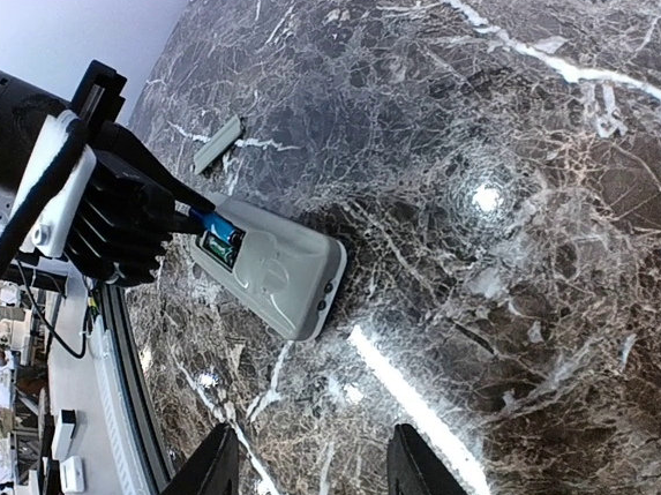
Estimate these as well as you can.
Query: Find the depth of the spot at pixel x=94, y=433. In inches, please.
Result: 15.8 in
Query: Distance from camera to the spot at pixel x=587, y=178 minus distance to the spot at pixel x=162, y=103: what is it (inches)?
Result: -14.2 in
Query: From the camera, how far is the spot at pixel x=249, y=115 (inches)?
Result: 10.9 in
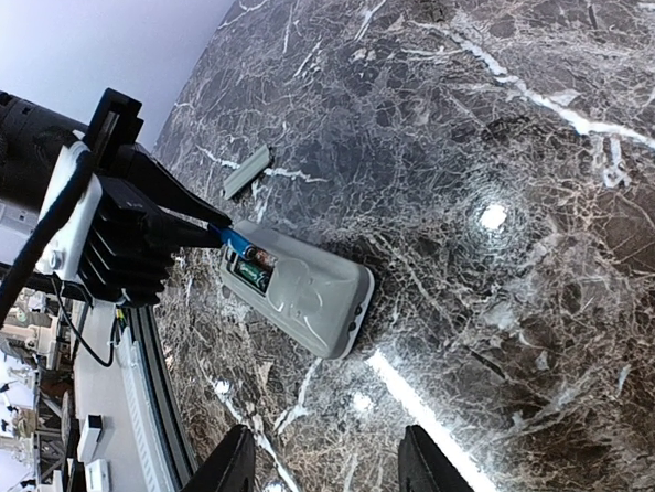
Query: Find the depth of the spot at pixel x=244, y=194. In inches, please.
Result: 12.1 in
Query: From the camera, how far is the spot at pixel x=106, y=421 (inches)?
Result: 18.7 in
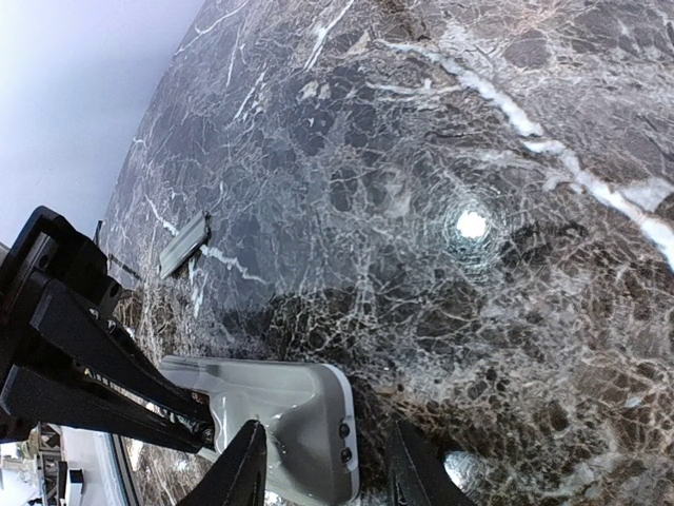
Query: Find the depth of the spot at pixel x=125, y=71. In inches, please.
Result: 19.6 in
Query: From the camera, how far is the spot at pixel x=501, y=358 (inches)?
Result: 3.2 in
